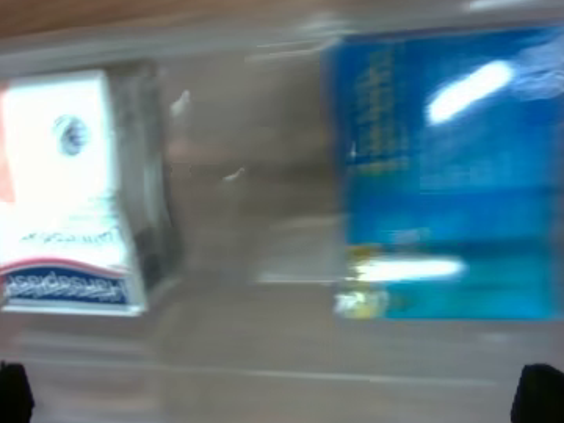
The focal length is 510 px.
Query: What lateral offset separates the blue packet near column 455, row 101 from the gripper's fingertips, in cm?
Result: Right: 6.6 centimeters
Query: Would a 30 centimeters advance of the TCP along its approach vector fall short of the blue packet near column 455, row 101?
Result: No
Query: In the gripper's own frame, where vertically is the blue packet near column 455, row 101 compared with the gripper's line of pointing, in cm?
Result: Up: 3.1 centimeters
